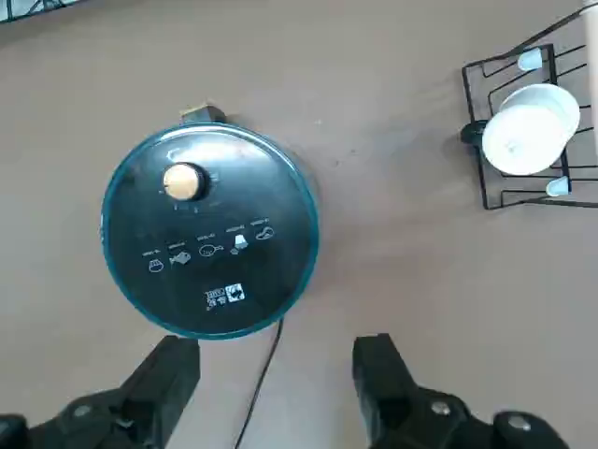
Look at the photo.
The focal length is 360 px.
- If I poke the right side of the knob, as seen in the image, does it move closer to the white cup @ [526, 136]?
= no
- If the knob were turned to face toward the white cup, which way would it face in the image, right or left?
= right
